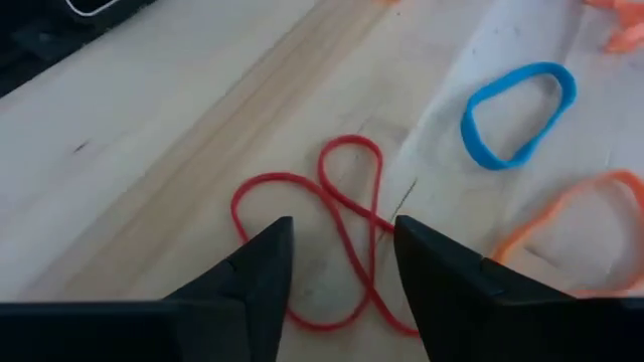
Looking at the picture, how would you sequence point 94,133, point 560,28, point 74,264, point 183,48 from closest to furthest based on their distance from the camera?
point 74,264, point 94,133, point 183,48, point 560,28

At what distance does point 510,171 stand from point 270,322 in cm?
11.0

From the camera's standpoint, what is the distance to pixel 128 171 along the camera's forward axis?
11.9 centimetres

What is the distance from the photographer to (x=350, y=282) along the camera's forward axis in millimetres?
106

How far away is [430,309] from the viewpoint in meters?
0.082

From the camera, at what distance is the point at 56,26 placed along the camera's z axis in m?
0.137

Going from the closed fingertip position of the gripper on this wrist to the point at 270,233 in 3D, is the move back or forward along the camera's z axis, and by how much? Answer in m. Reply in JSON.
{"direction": "back", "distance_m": 0.020}

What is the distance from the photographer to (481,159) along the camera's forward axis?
0.128 m

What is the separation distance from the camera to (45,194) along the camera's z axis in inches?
4.43

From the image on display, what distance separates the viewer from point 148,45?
146 millimetres

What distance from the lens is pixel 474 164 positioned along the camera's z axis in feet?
0.427

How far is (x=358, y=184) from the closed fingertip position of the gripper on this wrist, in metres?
0.022

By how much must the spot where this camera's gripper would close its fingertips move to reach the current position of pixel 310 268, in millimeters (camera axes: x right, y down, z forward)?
(-14, 11, -2)

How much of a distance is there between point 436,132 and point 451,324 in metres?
0.084

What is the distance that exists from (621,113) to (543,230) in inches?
3.19

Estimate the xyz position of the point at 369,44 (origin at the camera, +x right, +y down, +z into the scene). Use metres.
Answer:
(0.024, -0.065, 0.157)

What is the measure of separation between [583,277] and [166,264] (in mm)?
141

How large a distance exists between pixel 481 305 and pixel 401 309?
4.6 cm

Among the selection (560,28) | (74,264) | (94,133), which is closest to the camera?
(74,264)

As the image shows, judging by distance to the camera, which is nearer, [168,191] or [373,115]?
[168,191]

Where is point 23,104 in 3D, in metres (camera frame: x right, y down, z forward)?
(-0.117, -0.030, 0.129)

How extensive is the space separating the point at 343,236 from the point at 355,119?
2.00 inches

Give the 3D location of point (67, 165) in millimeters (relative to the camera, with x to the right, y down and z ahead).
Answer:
(-92, -5, 118)

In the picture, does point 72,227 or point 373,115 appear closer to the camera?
point 72,227

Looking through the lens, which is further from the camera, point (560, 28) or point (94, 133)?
point (560, 28)

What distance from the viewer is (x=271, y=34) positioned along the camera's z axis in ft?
0.510

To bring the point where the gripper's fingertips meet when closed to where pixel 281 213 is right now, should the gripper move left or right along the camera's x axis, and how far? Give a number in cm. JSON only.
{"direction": "left", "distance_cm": 2.4}
